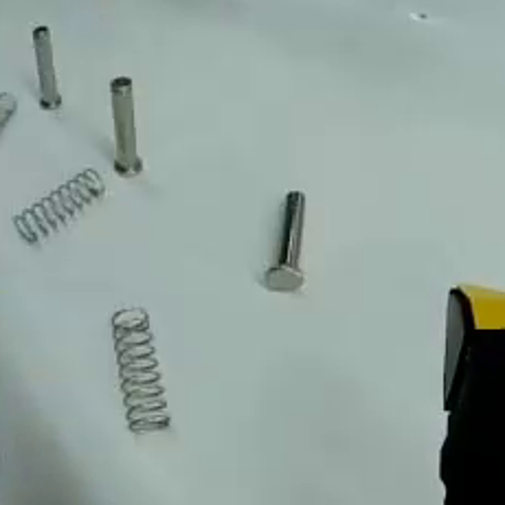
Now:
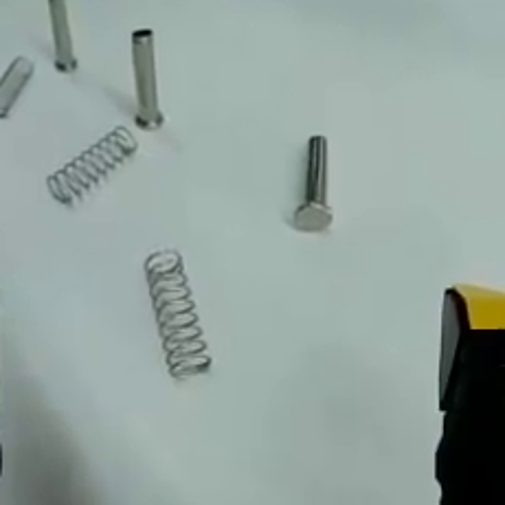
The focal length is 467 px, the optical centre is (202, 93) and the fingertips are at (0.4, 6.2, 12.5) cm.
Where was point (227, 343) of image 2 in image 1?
[186, 403]
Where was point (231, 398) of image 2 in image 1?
[200, 445]
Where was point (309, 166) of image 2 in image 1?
[284, 225]
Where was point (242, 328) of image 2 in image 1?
[206, 387]
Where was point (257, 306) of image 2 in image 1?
[222, 365]
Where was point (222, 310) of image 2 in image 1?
[187, 369]
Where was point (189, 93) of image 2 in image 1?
[171, 134]
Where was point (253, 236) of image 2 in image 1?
[223, 294]
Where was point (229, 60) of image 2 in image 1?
[214, 101]
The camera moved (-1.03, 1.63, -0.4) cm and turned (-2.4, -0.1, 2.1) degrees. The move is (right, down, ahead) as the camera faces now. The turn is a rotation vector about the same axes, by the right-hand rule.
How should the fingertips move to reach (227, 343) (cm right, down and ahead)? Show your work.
Same point in image 1: (186, 403)
Lens distortion: too large to triangulate
Estimated depth ≈ 15.5 cm
Right of the camera ≈ 0.9 cm
Down from the camera ≈ 9.3 cm
Offset = (right, down, depth) − fingertips = (0.9, 9.3, 15.5) − (0.4, 6.2, 12.5) = (0.5, 3.1, 3.0) cm
Would the fingertips close on that exact spot? no
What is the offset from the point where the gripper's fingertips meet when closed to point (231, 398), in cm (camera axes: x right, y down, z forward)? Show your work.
Same point in image 1: (200, 445)
Lens distortion: too large to triangulate
Estimated depth ≈ 13.5 cm
Right of the camera ≈ 1.0 cm
Down from the camera ≈ 10.5 cm
Offset = (right, down, depth) − fingertips = (1.0, 10.5, 13.5) − (0.4, 6.2, 12.5) = (0.6, 4.3, 1.0) cm
Would the fingertips close on that exact spot? no
